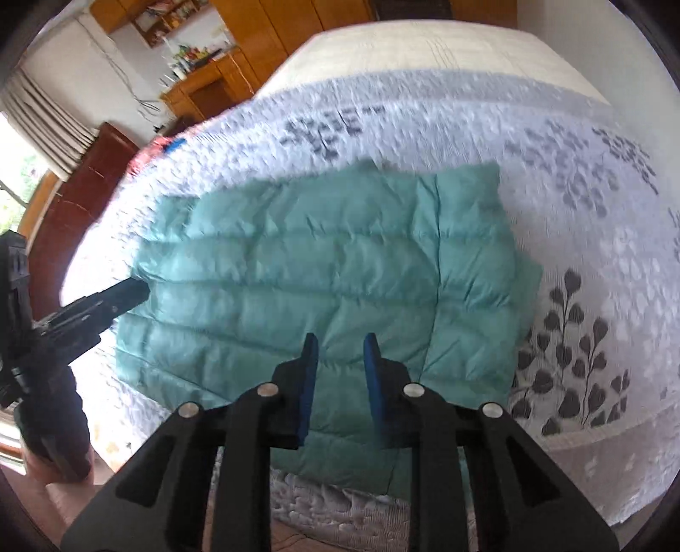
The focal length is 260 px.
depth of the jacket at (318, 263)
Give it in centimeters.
The jacket at (318, 263) appears at a camera distance of 20.9cm.
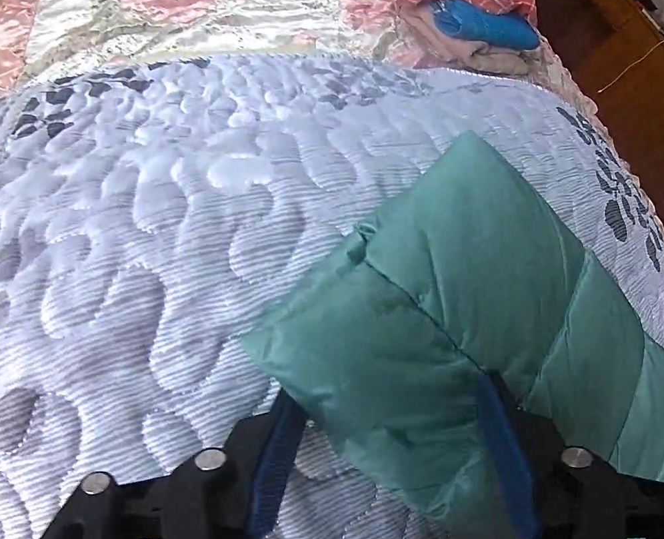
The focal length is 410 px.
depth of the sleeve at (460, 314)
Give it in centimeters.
The sleeve at (460, 314) appears at a camera distance of 11.1cm.
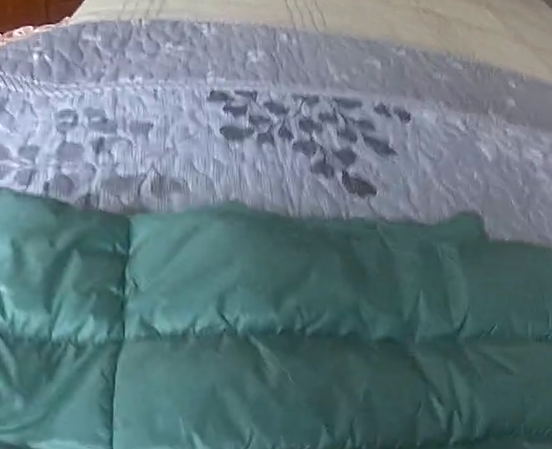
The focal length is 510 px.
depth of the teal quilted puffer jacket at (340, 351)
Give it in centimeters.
The teal quilted puffer jacket at (340, 351) appears at a camera distance of 22.2cm.
